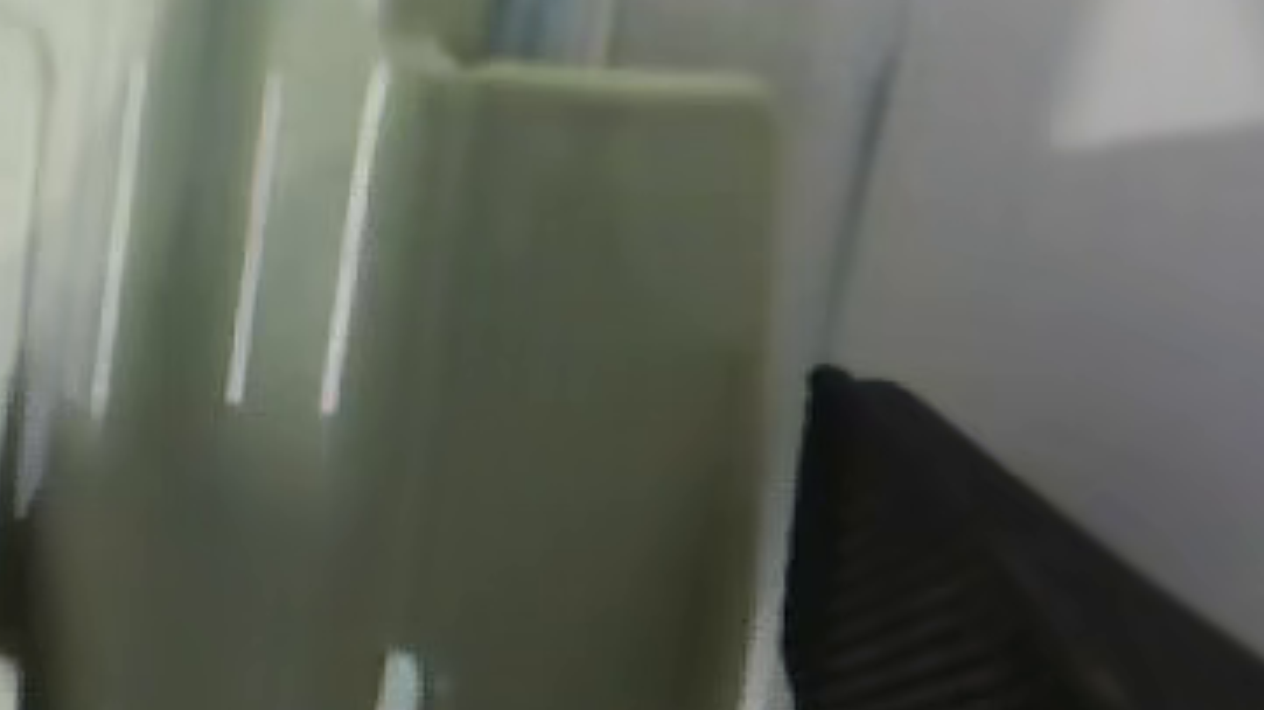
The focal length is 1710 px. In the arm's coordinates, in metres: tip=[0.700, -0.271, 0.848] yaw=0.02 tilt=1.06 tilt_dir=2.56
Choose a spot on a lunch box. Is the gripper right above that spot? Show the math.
Lunch box: at (313, 197)
Going straight down, the gripper lands at: (369, 492)
Error right in the picture ~ 0.026 m (measured parallel to the ground, though from here the point appears left of the landing spot)
Error up in the picture ~ 0.018 m
Picture right, in the arm's axes = (cos(yaw), sin(yaw)) = (cos(0.02), sin(0.02)) = (1.000, 0.020)
Picture up, in the arm's axes = (-sin(yaw), cos(yaw)) = (-0.020, 1.000)
Move = error right * picture right + error up * picture up = 0.026 * (1.000, 0.020) + 0.018 * (-0.020, 1.000) = (0.026, 0.019) m
Target = tip + move = (0.700, -0.271) + (0.026, 0.019) = (0.726, -0.252) m
Distance to move = sqrt(0.026**2 + 0.019**2) = 0.032 m
Lined up (within 0.02 m)? 0.032 >= 0.02, so no
